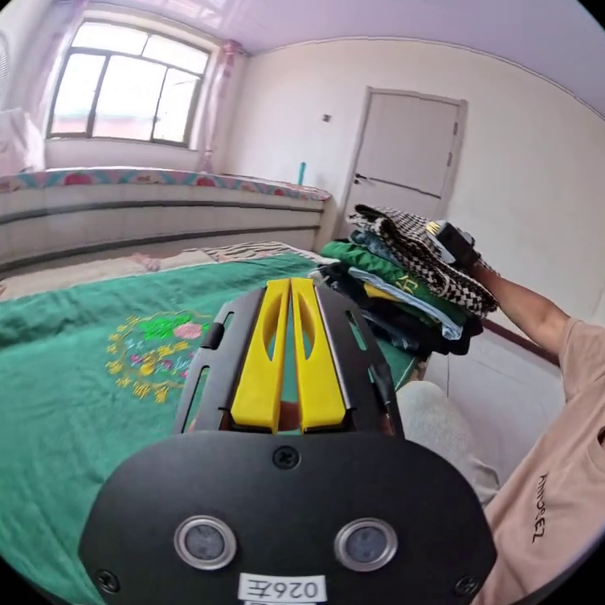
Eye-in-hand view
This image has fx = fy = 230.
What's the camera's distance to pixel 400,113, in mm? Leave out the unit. 2038
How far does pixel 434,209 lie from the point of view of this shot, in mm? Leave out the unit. 2337
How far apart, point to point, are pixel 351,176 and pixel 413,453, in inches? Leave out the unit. 125.6
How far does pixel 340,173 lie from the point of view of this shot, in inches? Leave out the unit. 108.1
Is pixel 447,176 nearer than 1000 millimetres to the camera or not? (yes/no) No.
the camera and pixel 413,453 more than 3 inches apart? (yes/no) No.
